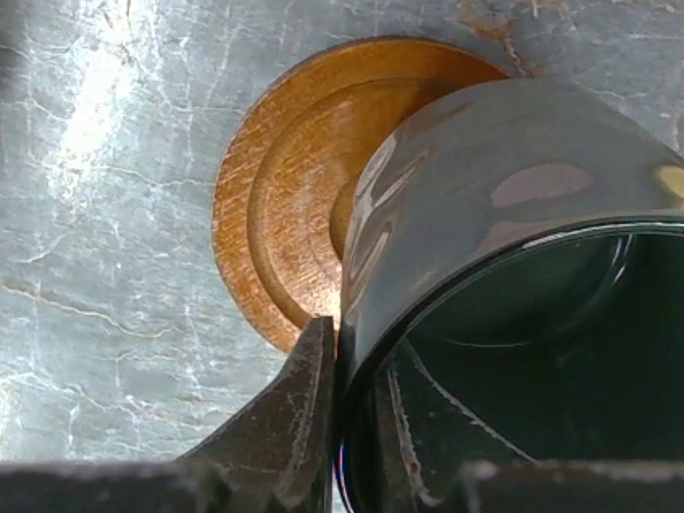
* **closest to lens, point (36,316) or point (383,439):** point (383,439)
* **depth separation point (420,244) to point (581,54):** 9 cm
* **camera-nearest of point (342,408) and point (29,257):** point (342,408)
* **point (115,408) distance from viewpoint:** 25 cm
